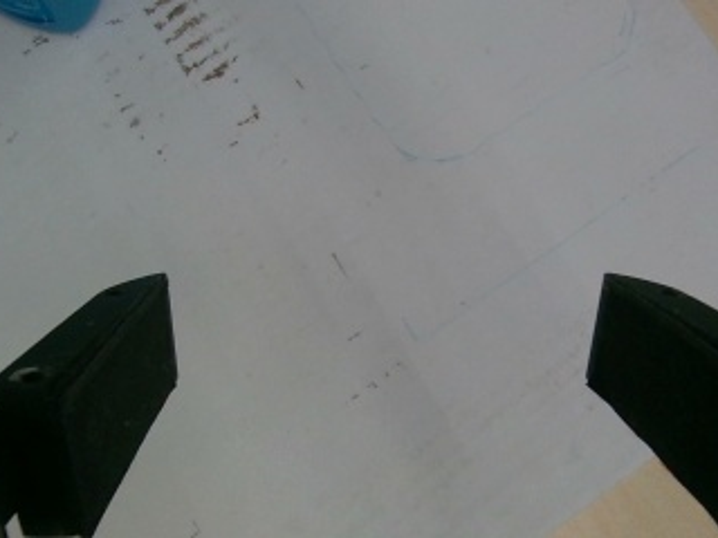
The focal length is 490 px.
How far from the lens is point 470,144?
0.281 meters

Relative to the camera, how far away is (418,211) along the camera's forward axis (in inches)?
10.77

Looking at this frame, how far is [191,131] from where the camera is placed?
269mm

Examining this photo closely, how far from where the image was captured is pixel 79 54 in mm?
269

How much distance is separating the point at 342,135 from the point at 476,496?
0.208 m

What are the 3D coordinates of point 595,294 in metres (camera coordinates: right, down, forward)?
(0.131, 0.014, 0.276)

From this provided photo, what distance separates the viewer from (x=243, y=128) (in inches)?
10.68

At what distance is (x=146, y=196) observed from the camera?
0.262 meters

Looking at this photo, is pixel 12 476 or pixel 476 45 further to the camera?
pixel 476 45

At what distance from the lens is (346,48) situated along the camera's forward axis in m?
0.283

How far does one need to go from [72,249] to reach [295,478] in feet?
0.557

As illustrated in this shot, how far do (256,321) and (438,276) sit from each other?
0.333 ft

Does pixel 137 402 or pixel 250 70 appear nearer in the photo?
pixel 137 402

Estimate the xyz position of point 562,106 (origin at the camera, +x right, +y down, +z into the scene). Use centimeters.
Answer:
(11.8, -9.5, 28.9)

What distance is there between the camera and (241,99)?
27.3 centimetres

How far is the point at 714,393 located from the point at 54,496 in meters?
0.089

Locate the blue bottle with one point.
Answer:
[45, 10]

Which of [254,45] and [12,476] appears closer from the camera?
[12,476]
